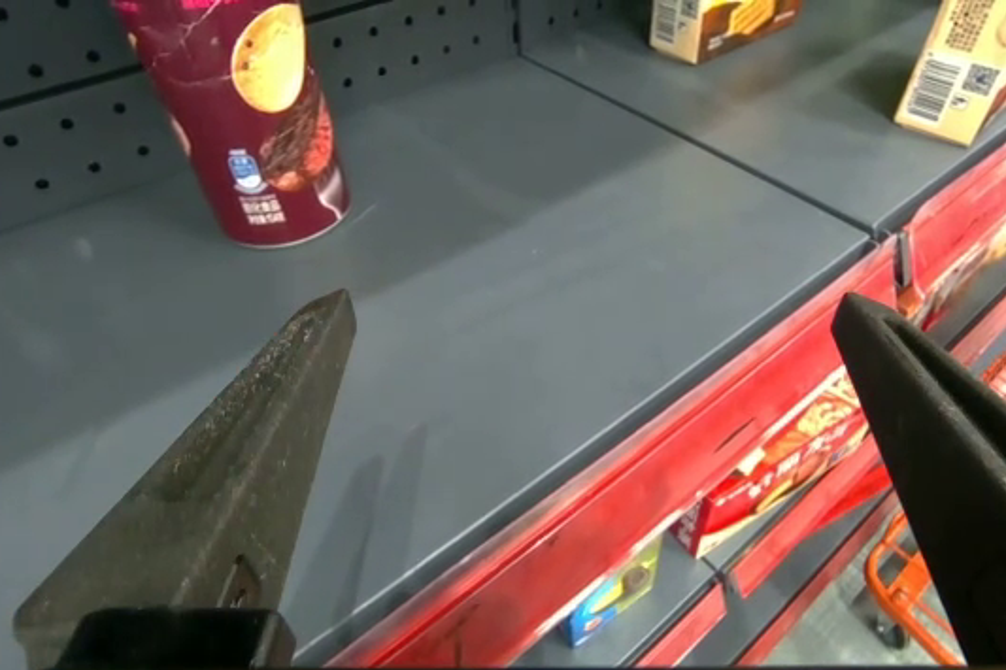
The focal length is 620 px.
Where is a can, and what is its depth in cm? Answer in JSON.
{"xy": [219, 48], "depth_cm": 24.4}
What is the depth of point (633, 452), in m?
0.24
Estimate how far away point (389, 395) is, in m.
0.26
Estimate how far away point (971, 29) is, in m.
0.35
